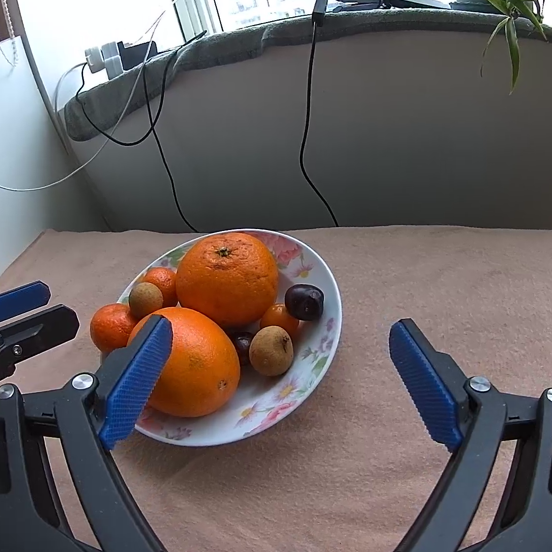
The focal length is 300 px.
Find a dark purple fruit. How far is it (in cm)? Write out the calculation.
Pixel: (302, 299)
Edge pixels: (284, 302), (323, 302)
Apparent size = 323 - 284 = 39 px
Real size ≈ 2.4 cm
Depth = focal length × real size / apparent size = 300 × 2.4 / 39 = 18.5 cm
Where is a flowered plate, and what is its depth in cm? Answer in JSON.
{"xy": [261, 401], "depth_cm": 15.4}
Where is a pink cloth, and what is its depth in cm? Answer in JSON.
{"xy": [529, 310], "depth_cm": 16.4}
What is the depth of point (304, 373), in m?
0.158
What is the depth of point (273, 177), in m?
0.422
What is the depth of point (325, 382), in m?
0.175
